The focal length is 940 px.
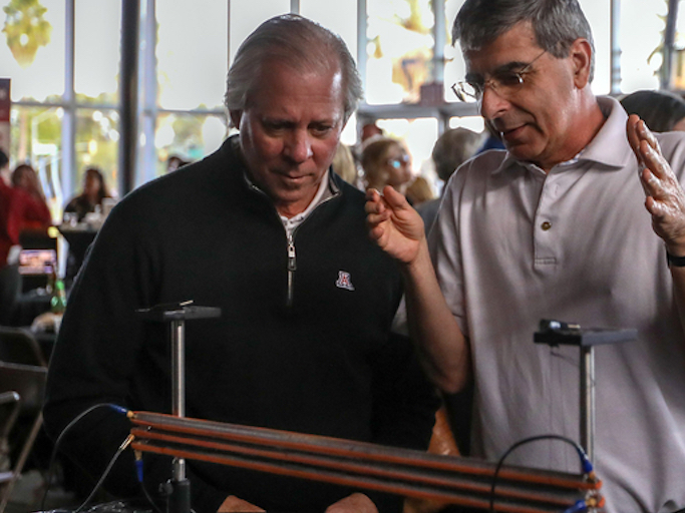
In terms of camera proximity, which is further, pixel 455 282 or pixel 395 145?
pixel 395 145

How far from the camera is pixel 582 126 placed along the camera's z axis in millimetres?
1471

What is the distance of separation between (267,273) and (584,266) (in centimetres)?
53

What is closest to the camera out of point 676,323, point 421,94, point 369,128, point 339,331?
point 676,323

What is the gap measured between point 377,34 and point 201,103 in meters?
2.21

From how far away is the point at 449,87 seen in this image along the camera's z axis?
5.47ft

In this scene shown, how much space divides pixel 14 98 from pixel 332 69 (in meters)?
9.51

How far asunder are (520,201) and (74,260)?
16.4 feet

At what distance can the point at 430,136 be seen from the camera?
34.8 feet

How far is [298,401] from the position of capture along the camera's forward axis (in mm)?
1588

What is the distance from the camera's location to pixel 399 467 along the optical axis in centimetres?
96

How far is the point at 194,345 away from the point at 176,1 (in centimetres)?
1001

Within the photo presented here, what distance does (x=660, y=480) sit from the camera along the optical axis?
1345mm

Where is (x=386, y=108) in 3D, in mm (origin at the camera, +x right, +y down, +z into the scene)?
(503, -1686, 10652)

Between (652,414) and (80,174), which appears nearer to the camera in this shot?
(652,414)

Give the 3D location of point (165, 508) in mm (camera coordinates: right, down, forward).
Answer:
(-223, 320, 1202)

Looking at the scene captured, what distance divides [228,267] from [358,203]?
29 centimetres

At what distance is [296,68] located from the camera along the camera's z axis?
151 cm

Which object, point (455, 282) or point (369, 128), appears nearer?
point (455, 282)

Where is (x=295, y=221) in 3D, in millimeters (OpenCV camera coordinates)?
(-82, -60, 1638)

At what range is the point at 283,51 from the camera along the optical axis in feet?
4.99

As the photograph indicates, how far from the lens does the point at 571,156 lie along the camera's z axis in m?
1.48

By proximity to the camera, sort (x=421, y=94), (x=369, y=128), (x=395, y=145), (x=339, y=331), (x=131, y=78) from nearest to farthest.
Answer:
1. (x=339, y=331)
2. (x=395, y=145)
3. (x=369, y=128)
4. (x=131, y=78)
5. (x=421, y=94)
